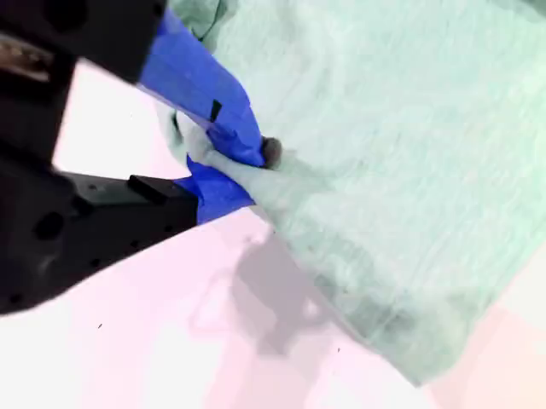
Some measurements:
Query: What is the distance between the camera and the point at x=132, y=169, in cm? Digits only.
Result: 21.6
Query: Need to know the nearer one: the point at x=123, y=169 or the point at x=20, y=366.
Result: point at x=123, y=169
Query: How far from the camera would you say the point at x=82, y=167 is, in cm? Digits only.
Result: 25.1
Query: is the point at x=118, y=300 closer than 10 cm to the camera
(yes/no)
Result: no
